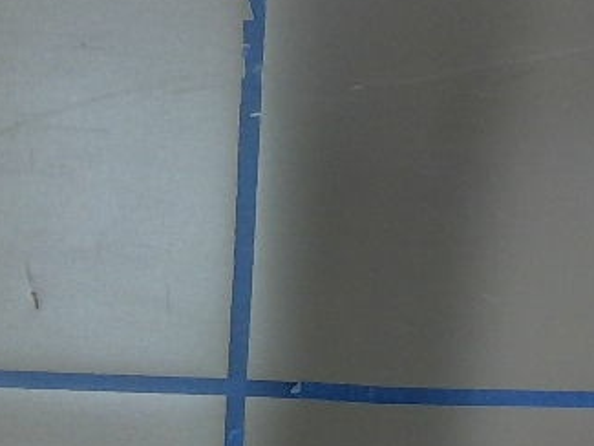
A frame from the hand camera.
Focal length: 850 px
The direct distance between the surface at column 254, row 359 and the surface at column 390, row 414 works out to 8 centimetres.
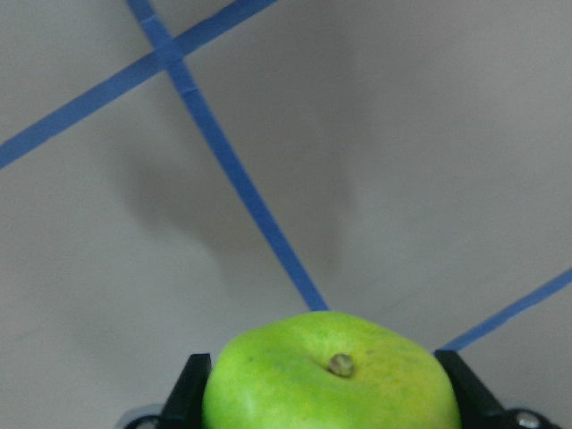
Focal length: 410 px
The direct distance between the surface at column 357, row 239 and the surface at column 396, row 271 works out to 3 centimetres.
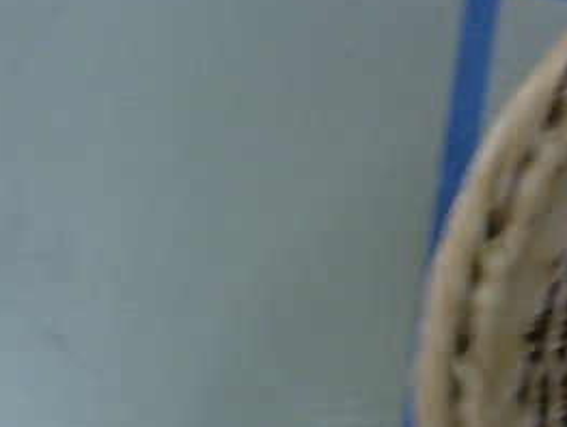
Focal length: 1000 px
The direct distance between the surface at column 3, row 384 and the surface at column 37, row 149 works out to 7 centimetres.
